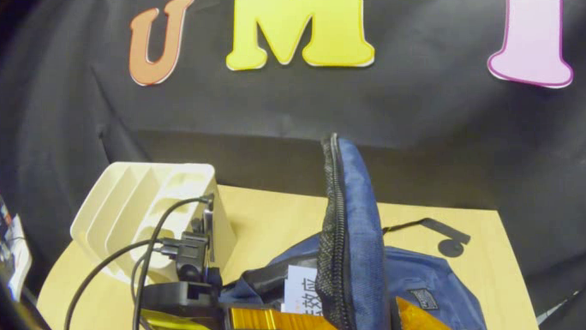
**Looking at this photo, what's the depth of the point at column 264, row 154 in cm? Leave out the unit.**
72.5

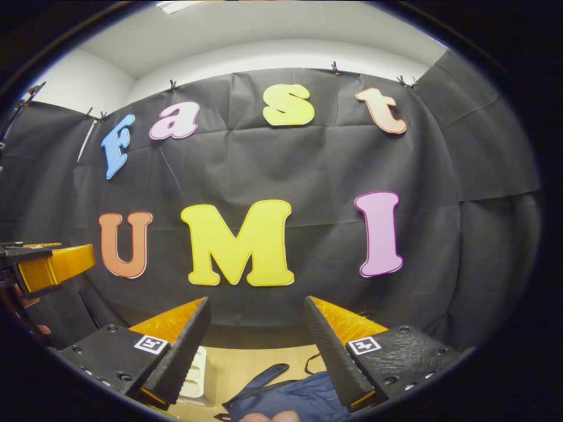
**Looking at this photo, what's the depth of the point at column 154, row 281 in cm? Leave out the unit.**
53.6

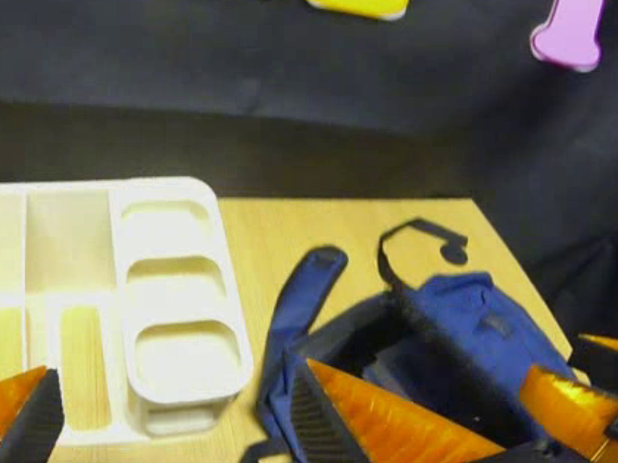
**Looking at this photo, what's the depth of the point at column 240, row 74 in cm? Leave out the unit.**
53.2

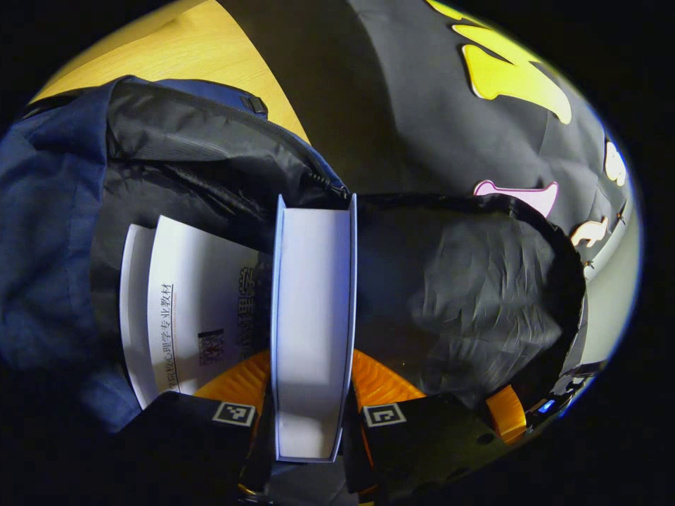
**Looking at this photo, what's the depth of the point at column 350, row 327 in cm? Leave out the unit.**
10.4

